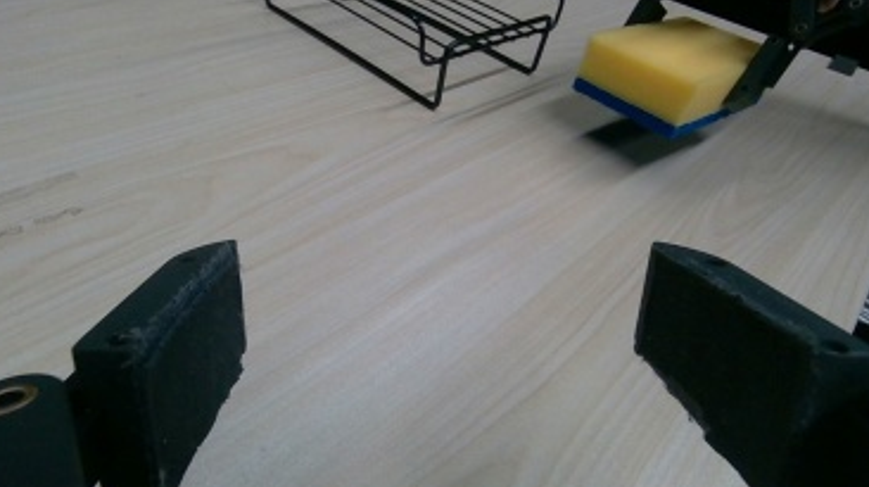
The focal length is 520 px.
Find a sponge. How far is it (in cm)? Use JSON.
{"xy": [661, 70], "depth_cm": 26.3}
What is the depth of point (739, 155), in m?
0.34
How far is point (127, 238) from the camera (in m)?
0.22
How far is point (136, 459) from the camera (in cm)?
6.7
